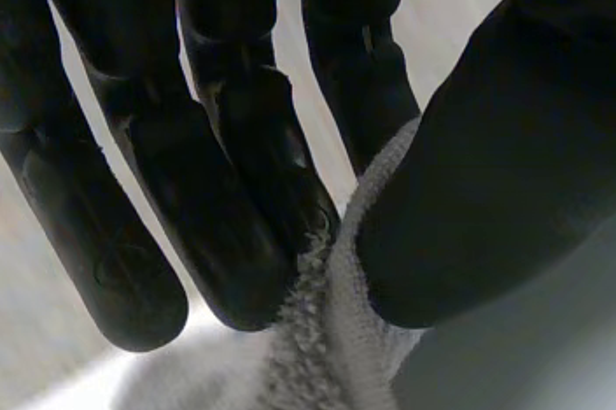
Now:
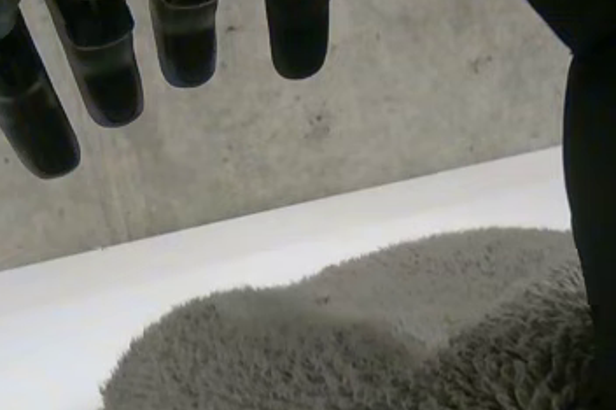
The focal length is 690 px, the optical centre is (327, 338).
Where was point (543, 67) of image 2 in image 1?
out of view
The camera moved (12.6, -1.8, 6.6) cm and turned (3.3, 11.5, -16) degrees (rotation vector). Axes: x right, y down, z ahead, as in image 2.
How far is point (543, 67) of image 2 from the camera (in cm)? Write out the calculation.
In image 1: out of view, so can't triangulate
Estimated depth ~ 79.6 cm
